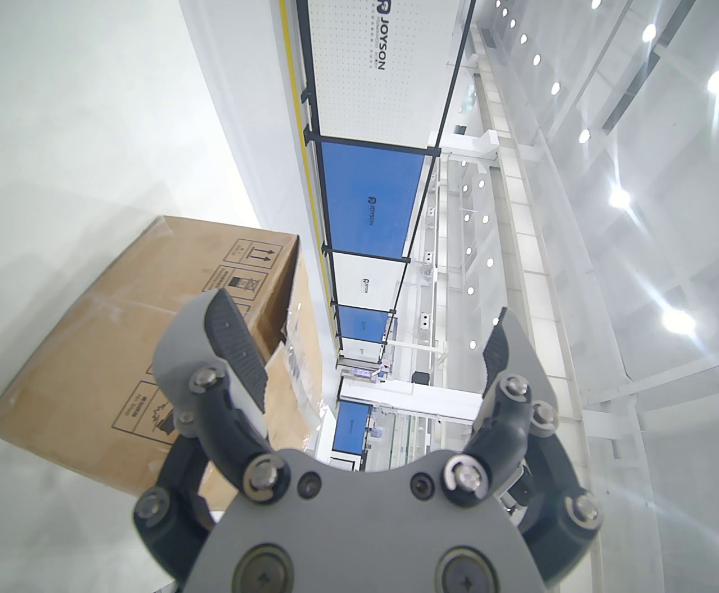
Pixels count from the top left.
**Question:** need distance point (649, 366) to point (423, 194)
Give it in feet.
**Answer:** 13.0 ft

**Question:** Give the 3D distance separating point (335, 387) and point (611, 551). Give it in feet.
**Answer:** 18.1 ft

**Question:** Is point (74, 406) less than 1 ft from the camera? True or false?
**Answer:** true

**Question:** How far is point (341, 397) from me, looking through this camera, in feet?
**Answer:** 21.7 ft

